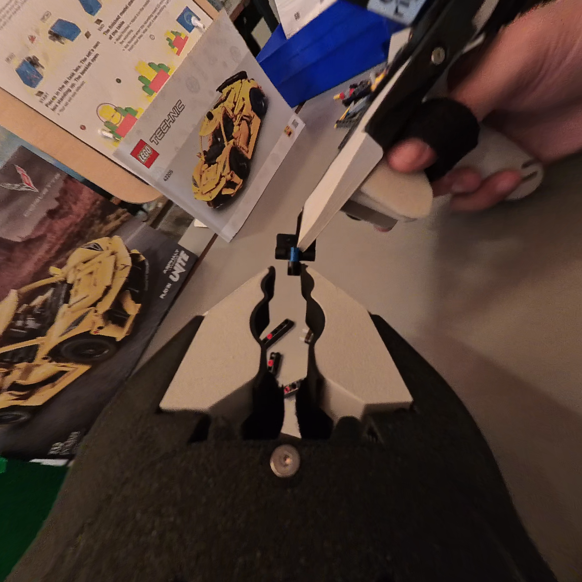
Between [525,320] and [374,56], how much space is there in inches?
18.22

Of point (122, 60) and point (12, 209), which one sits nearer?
point (12, 209)

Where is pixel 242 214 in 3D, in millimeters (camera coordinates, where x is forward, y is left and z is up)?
(424, 85, 133)

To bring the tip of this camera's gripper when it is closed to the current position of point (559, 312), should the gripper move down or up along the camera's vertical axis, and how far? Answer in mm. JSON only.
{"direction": "down", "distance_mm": 27}

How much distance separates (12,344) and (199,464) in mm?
447

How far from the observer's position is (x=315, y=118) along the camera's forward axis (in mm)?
451

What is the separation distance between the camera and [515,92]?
116 mm

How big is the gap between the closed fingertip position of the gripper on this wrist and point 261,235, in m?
0.24

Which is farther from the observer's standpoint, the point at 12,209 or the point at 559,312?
the point at 12,209

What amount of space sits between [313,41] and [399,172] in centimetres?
44.5

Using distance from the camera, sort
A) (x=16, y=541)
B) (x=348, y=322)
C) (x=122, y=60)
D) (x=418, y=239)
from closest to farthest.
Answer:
(x=348, y=322)
(x=418, y=239)
(x=16, y=541)
(x=122, y=60)

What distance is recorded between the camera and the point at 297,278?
284mm

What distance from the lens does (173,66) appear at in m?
0.38

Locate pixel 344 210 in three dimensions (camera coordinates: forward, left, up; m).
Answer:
(0.161, -0.035, 0.053)

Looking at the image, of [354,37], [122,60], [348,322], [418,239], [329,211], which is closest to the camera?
[348,322]

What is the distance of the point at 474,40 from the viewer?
0.12m

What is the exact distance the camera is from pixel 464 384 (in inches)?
5.87

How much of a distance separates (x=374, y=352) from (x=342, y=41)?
0.52m

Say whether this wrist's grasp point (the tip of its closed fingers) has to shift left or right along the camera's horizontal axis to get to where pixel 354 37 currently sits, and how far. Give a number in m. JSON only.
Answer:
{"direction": "right", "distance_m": 0.098}

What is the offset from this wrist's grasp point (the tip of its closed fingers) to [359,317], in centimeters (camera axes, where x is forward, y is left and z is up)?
(-5.8, -2.7, -2.5)

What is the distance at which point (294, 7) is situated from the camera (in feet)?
1.65

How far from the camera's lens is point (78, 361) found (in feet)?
1.22

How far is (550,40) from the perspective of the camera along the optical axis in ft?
0.33

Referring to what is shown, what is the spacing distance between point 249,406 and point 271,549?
3.4 cm

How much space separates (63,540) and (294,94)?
654 mm

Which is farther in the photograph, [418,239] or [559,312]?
[418,239]

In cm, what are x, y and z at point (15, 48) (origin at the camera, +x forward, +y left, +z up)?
(31.2, 35.3, 31.0)
